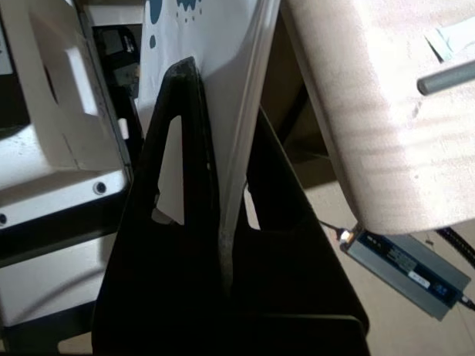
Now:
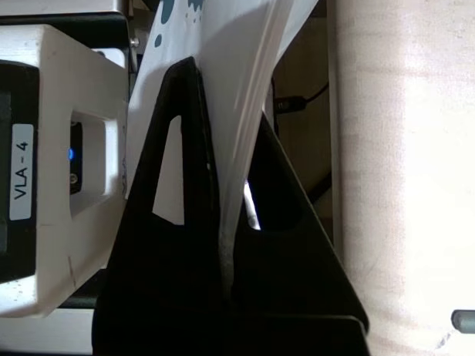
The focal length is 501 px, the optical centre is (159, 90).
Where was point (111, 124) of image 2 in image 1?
[73, 53]
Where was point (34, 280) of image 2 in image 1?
[33, 134]
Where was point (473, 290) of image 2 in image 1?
[428, 57]
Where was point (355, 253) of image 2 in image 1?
[321, 70]
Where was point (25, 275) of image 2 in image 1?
[23, 125]
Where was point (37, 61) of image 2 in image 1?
out of view
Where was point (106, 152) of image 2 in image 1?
[76, 80]
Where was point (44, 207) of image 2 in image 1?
[23, 71]
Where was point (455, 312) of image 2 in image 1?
[418, 81]
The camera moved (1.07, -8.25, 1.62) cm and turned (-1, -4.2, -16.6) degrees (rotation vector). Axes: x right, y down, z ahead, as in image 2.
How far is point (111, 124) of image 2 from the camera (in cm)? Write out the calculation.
Same point in image 1: (73, 53)
Lens distortion: small
With the camera's turn undone = (73, 53) rotated by (1, 4.2, 16.6) degrees = (125, 27)
Parallax in y = 27 - 124 = -97 px
Pixels from centre = 27 - 90 = -63 px
Depth = (focal length * move down - pixels from centre * move ahead) / parallax = (501 * (-8.25) - (-63) * 1.62) / (-97) = (-4133.25 - (-102.06)) / (-97) = -4031.19 / (-97) = 41.6 cm
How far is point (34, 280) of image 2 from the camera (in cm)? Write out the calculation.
Same point in image 1: (33, 134)
Lens distortion: small
With the camera's turn undone = (33, 134) rotated by (1, 4.2, 16.6) degrees = (65, 93)
Parallax in y = 93 - 280 = -187 px
Pixels from centre = 93 - 90 = 3 px
Depth = (focal length * move down - pixels from centre * move ahead) / parallax = (501 * (-8.25) - 3 * 1.62) / (-187) = (-4133.25 - 4.86) / (-187) = -4138.11 / (-187) = 22.1 cm
